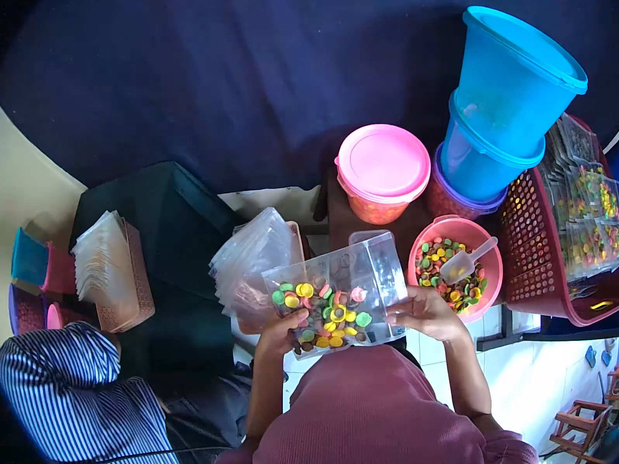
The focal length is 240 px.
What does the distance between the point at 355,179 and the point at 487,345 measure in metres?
1.217

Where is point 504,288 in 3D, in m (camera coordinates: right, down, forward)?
(0.549, 0.168, 0.495)

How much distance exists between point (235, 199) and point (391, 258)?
83.0 centimetres

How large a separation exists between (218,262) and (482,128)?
0.695 metres

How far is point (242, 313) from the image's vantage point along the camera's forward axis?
2.230ft

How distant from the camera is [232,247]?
665 mm

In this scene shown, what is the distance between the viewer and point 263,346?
329 mm

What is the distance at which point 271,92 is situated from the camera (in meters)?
0.483

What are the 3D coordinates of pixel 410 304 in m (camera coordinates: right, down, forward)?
(0.146, 0.107, 0.315)

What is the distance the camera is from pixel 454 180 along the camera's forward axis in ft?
1.432

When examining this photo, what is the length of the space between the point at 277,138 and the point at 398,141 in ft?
1.104

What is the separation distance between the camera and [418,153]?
18.32 inches

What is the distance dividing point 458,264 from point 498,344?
0.979 meters

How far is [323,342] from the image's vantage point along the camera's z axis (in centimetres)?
33.0

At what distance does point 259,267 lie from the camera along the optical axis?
0.675 m

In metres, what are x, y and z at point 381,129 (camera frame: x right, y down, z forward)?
(0.164, -0.238, 0.496)

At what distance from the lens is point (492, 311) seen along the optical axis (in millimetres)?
992
